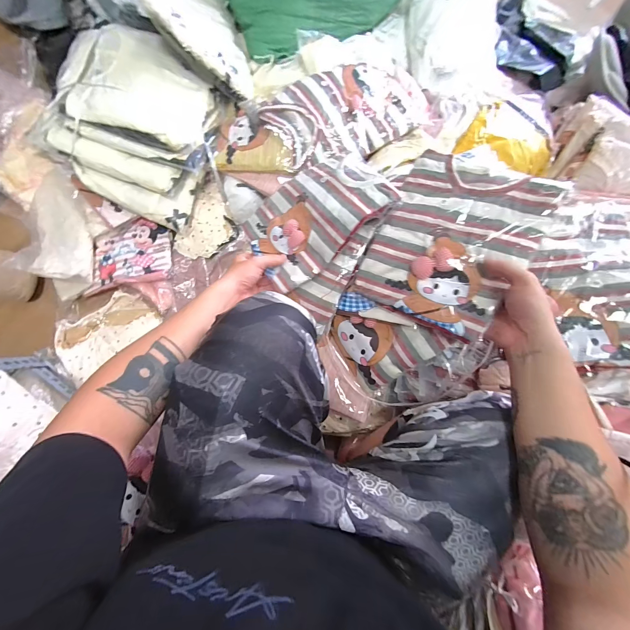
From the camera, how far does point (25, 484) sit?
0.218 metres

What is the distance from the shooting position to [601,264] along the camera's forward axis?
42.8cm

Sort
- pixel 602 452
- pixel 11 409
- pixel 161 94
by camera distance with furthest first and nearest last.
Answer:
1. pixel 161 94
2. pixel 11 409
3. pixel 602 452

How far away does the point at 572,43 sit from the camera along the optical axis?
0.884 m

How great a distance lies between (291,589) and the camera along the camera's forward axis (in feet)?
0.721

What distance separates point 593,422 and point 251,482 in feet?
1.196

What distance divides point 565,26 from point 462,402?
133.6cm

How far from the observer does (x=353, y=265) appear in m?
0.513

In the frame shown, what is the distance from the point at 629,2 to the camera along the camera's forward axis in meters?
0.805

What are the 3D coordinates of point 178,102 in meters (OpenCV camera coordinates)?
(-0.286, -0.444, 0.603)

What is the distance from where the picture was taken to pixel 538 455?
0.303m

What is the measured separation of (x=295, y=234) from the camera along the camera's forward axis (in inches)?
21.12

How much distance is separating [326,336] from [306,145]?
39.6cm

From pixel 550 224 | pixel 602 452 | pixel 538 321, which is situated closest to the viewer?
pixel 602 452

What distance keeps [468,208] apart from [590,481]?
0.356 m

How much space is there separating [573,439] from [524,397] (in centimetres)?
5.5

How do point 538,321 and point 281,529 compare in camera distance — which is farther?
point 538,321

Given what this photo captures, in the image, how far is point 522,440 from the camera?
12.65 inches

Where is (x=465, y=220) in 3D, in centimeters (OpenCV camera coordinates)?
(22.8, -14.3, 43.7)

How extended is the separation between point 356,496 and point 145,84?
0.829 meters

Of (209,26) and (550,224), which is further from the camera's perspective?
(209,26)

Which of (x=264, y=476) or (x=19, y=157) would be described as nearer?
(x=264, y=476)

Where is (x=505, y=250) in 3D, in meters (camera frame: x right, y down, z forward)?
(0.265, -0.091, 0.403)
